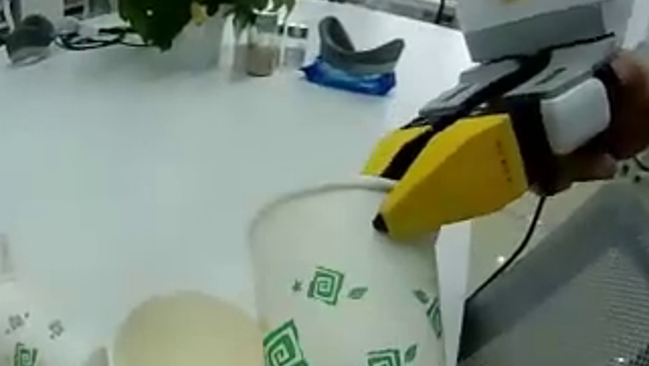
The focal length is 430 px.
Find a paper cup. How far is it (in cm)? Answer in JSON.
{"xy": [350, 308], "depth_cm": 10.5}
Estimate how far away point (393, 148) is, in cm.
15.8
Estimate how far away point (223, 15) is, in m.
0.75
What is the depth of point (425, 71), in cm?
101.4
